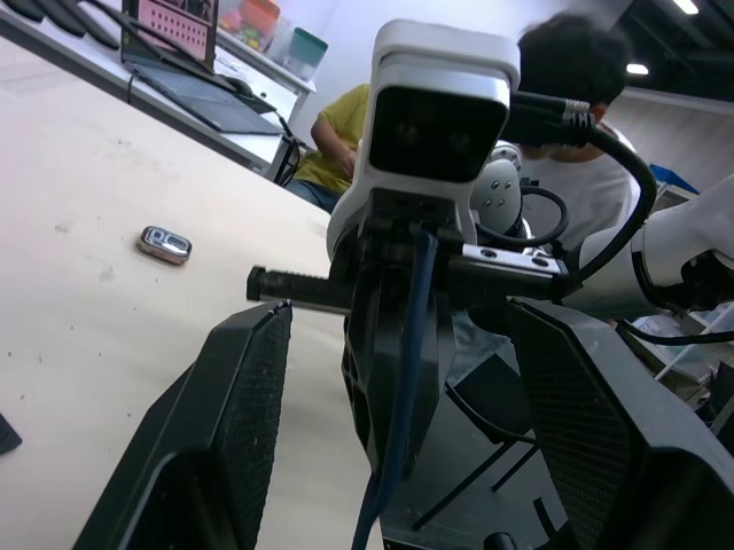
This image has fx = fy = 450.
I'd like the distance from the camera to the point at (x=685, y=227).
About 24.3 cm

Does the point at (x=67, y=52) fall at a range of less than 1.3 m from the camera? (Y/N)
Y

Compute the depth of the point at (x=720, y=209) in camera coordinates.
About 23.0 cm

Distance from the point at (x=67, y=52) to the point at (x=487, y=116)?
About 90.3 cm

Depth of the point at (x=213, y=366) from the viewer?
About 6.8 cm

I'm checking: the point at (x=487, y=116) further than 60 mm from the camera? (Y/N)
Y

